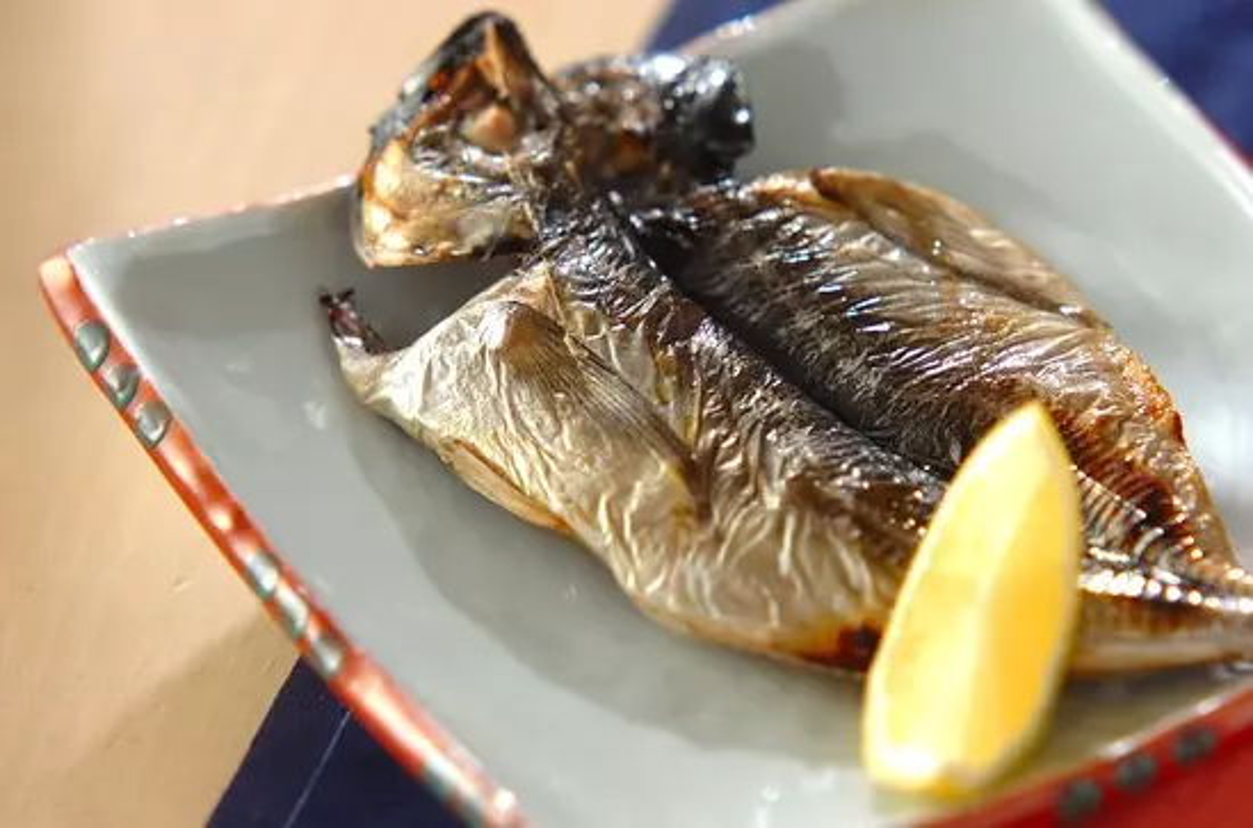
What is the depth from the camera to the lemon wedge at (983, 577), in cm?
108.5
